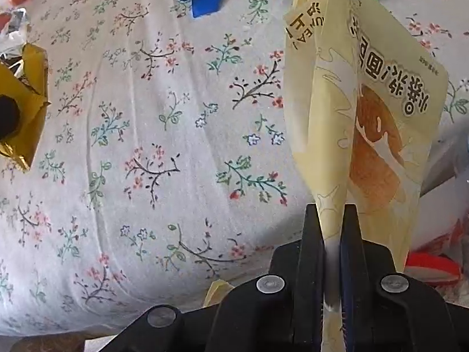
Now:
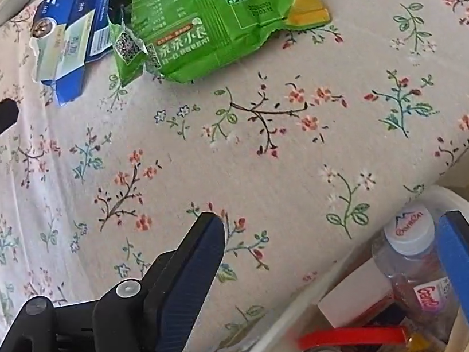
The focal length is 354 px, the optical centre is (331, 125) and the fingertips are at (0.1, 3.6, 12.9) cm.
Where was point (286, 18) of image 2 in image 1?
out of view
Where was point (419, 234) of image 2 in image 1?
out of view
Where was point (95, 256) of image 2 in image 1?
[223, 129]
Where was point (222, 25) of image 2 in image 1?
out of view
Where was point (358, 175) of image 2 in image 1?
[460, 80]
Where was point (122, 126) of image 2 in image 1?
[263, 33]
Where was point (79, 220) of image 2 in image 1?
[210, 101]
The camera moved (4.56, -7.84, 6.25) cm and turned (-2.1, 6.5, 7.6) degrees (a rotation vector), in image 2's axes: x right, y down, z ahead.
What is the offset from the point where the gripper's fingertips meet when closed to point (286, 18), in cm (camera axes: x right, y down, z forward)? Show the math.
In image 1: out of view, so can't triangulate
Depth by eye: about 22.4 cm
Right of the camera: about -3.0 cm
Down from the camera: about -7.1 cm
Offset = (right, down, depth) - fingertips = (-3.0, -7.1, 22.4) - (0.1, 3.6, 12.9) = (-3.1, -10.7, 9.5) cm
If I closed now, would that point be between the fingertips? no
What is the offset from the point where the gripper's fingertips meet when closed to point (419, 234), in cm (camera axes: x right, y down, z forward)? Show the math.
In image 1: out of view, so can't triangulate
Depth by eye: about 20.2 cm
Right of the camera: about 5.4 cm
Down from the camera: about 6.6 cm
Offset = (right, down, depth) - fingertips = (5.4, 6.6, 20.2) - (0.1, 3.6, 12.9) = (5.3, 3.0, 7.3) cm
If I closed now, would that point be between the fingertips? no
